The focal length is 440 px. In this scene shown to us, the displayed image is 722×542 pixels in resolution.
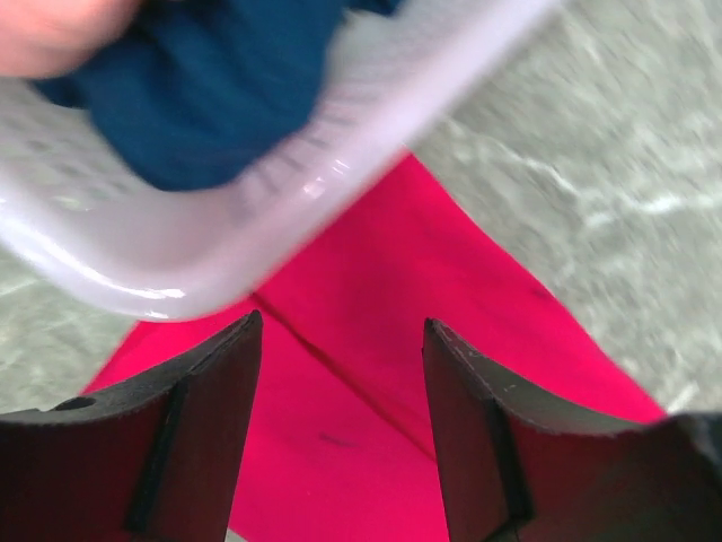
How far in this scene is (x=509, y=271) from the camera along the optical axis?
248mm

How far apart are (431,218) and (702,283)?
0.185 m

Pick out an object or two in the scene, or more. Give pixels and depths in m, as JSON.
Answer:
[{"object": "dark teal-blue t-shirt", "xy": [203, 90], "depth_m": 0.144}, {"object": "bright crimson-red cloth t-shirt", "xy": [384, 373], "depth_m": 0.249}, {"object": "white plastic basket", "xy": [226, 243], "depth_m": 0.126}, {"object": "grey marbled table", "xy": [587, 169], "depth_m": 0.248}]

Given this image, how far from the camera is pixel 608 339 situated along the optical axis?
0.273 m

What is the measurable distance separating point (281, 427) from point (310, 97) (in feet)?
0.571

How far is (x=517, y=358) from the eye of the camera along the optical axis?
26.1 centimetres

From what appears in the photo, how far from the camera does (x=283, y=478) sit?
0.832ft

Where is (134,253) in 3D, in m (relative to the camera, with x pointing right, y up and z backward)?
(-0.066, 0.006, -0.130)

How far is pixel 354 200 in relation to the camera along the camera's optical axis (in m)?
0.230

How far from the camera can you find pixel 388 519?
0.270 metres

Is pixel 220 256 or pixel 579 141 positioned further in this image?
pixel 579 141

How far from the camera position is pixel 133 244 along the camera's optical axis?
0.438 feet

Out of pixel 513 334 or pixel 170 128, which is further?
pixel 513 334

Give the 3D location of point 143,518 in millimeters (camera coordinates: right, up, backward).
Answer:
(-36, -41, -73)

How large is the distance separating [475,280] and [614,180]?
100mm

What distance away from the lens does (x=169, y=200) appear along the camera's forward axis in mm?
168

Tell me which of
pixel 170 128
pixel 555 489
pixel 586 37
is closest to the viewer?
pixel 555 489

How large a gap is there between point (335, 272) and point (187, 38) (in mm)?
127
